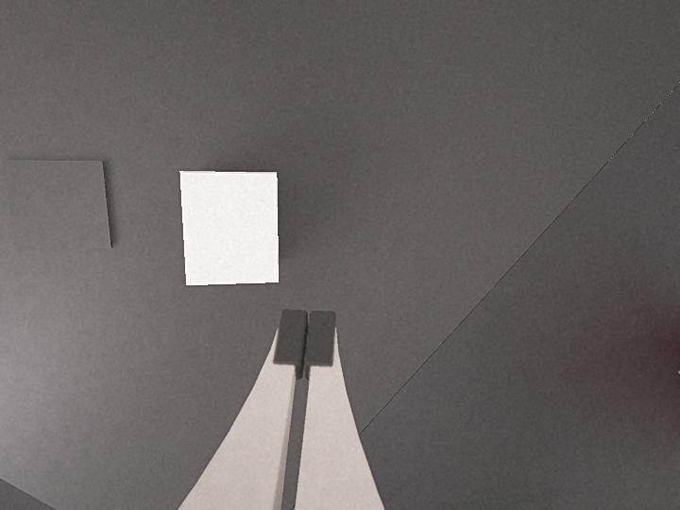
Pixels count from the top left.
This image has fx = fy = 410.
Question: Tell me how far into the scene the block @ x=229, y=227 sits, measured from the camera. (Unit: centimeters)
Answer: 25.7

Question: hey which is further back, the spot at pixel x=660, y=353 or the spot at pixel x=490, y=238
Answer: spot at pixel x=660, y=353

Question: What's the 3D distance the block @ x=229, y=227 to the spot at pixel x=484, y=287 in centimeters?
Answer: 23.6

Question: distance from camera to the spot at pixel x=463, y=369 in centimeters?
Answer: 126.5

